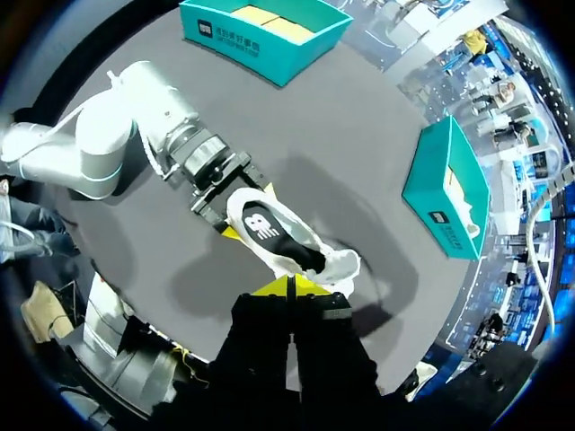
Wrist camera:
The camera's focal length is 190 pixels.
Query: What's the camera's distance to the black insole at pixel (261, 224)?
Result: 31.8 cm
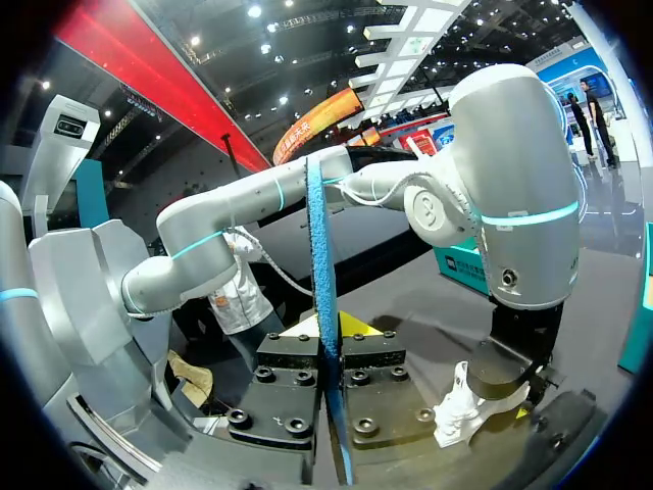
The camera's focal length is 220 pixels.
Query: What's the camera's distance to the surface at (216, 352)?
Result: 263.1 cm
